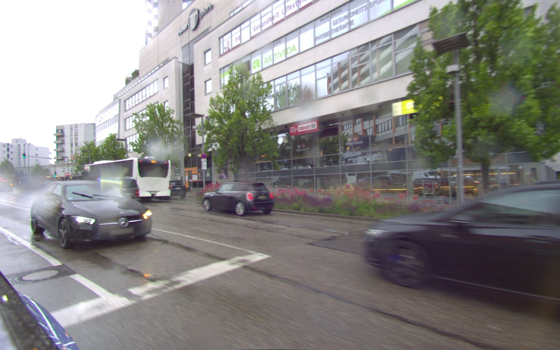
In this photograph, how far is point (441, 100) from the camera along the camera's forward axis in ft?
44.0

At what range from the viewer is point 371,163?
71.9ft

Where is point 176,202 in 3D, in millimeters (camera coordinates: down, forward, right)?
(1824, 19037, -6523)

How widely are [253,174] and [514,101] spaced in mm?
23397

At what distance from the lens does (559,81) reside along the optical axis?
10036mm

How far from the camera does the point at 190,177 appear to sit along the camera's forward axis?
143 ft

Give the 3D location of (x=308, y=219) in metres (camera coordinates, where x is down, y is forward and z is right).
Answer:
(1.98, 13.00, 1.45)

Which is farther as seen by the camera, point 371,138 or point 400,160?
point 371,138

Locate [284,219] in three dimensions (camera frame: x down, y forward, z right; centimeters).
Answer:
(160, 1061, 31)

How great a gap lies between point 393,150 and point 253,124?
10.6 metres

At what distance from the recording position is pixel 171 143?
38501 millimetres

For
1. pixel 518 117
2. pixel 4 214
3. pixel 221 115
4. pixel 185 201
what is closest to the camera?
pixel 518 117

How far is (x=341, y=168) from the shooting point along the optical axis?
23.7m

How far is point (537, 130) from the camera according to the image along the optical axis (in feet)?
30.0

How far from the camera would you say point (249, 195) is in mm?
11622

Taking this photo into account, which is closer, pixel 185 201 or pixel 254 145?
pixel 185 201

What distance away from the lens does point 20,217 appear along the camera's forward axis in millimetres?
11664

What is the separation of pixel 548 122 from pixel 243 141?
18625 mm

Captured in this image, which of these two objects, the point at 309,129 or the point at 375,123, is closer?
the point at 375,123

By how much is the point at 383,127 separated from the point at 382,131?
1.13 ft

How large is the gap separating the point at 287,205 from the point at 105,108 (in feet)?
215

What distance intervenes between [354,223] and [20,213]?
1447 cm

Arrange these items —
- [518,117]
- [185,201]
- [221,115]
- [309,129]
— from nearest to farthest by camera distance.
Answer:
[518,117] → [185,201] → [221,115] → [309,129]
